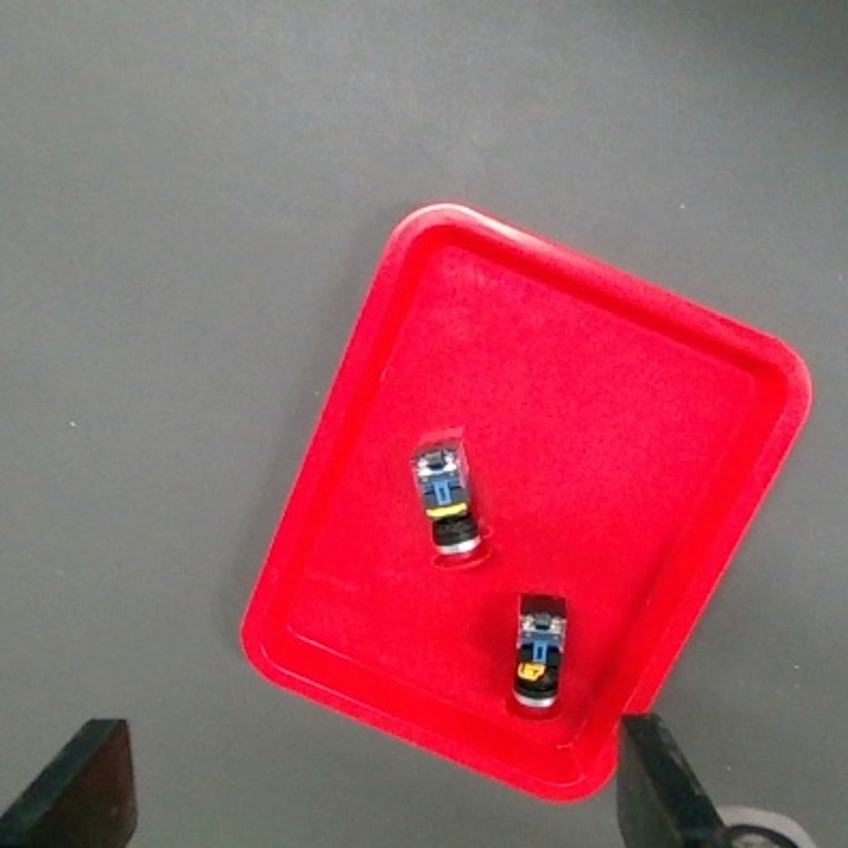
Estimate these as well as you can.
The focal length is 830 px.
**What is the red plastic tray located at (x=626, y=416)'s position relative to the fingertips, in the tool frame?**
132 mm right / 56 mm up / 362 mm forward

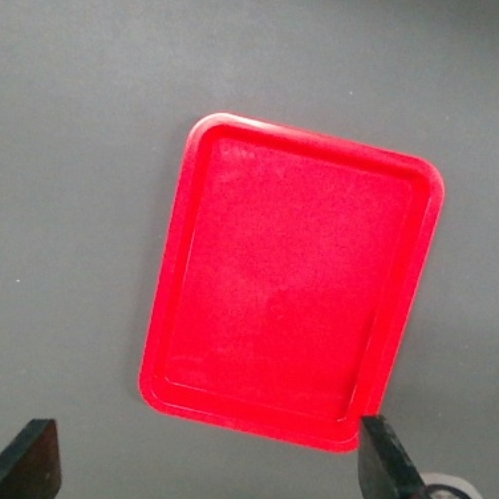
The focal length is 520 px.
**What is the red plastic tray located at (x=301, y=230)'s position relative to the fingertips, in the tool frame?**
73 mm right / 56 mm up / 397 mm forward

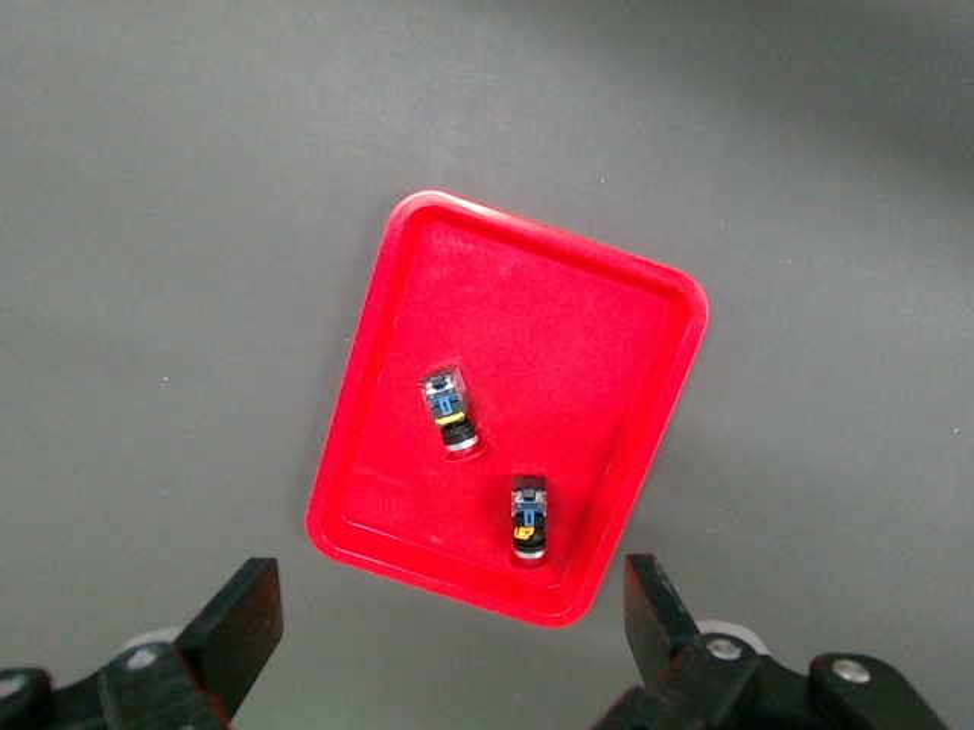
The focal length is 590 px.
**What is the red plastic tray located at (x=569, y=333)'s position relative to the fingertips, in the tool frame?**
76 mm right / 64 mm up / 343 mm forward

